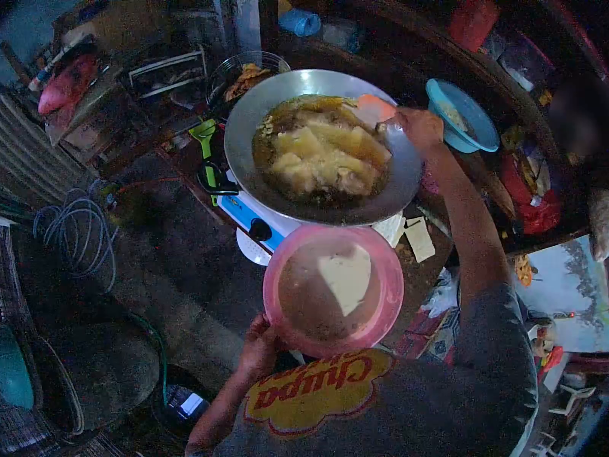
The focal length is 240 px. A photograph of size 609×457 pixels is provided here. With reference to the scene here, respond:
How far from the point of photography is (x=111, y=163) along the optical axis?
1.18m

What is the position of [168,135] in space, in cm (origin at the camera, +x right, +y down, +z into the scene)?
(-85.3, -60.4, 122.9)

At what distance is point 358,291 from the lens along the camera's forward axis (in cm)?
43.4

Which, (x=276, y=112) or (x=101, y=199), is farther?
(x=101, y=199)

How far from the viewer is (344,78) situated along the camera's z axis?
0.46 metres

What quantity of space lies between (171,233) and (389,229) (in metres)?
1.11

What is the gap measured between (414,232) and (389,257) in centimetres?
24.0

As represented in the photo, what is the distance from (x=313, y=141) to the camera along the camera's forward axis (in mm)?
458

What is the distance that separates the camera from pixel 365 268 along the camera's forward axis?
443 millimetres

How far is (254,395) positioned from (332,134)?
48.8cm

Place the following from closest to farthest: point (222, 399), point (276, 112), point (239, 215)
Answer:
point (222, 399) → point (276, 112) → point (239, 215)

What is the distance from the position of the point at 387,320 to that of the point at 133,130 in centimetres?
176.8

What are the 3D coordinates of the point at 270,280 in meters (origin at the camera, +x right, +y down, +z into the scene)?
(-0.055, 0.086, 0.380)

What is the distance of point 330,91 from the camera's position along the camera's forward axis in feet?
1.63

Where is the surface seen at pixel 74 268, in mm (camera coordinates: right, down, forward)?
(-1683, 277, 1070)

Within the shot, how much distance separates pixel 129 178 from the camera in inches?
46.98

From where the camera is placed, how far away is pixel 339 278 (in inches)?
17.23

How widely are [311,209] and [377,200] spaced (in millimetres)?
132

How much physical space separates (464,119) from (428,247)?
0.47 meters

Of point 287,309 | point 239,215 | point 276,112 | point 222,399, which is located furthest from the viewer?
point 239,215

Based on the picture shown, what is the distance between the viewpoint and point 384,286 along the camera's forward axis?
16.61 inches
